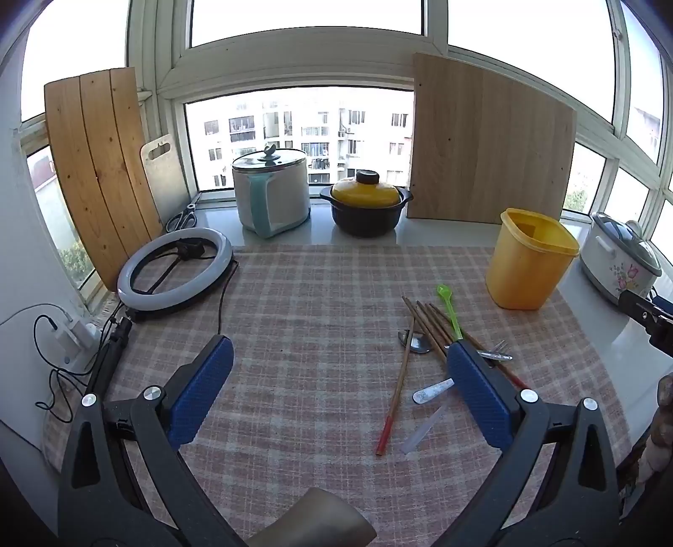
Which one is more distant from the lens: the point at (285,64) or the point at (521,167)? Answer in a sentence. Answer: The more distant is the point at (521,167).
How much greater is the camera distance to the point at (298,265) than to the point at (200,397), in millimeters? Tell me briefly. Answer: Something like 388 mm.
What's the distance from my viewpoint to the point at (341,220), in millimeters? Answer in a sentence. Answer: Its depth is about 530 mm.
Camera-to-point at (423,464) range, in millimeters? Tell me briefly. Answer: Estimated at 203 mm.
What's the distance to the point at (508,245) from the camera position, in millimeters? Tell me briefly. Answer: Depth: 332 mm.
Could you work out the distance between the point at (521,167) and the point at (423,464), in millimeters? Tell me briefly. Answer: Around 704 mm.
